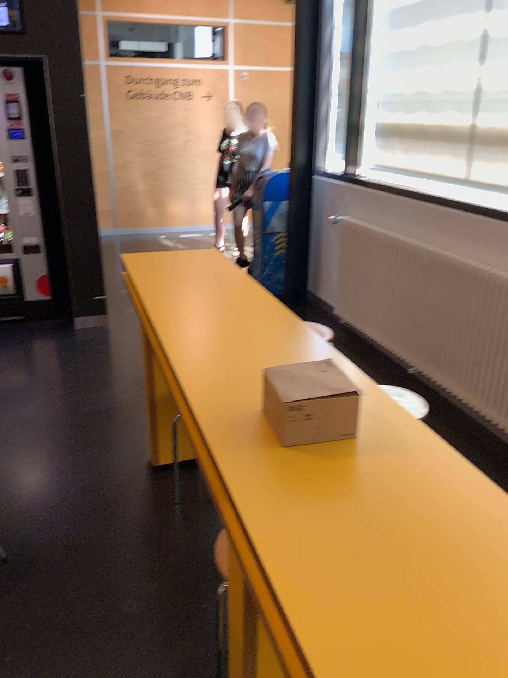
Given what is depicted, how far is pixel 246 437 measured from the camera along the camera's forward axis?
123cm

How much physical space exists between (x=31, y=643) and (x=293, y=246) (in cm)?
356

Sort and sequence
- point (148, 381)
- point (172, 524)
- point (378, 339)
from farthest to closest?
point (378, 339) > point (148, 381) > point (172, 524)

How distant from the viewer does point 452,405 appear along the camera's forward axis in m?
3.23

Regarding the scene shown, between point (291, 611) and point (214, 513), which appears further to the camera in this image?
point (214, 513)

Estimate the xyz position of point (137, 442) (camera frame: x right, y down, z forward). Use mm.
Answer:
(-582, 558, 2844)

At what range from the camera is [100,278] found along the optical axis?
14.3ft

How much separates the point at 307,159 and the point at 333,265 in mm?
855

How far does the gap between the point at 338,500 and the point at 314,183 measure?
153 inches

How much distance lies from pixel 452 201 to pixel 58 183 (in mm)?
2716

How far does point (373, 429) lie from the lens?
1.27m

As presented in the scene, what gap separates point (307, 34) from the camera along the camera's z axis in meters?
4.12

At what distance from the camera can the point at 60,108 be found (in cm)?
384

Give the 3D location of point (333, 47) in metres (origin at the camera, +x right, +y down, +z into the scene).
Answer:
(0.62, -2.19, 4.36)

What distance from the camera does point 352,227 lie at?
4008 mm

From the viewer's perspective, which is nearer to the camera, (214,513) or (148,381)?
(214,513)

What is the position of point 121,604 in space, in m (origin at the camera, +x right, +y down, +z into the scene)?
(-0.44, 0.92, 1.90)

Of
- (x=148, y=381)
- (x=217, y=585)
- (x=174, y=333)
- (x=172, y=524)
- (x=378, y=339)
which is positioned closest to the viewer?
(x=174, y=333)

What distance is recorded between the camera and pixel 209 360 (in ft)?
5.29

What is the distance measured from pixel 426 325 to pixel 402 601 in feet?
8.67

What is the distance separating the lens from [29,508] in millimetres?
2355

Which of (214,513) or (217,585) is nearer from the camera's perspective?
(217,585)

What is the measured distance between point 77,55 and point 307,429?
3471 millimetres
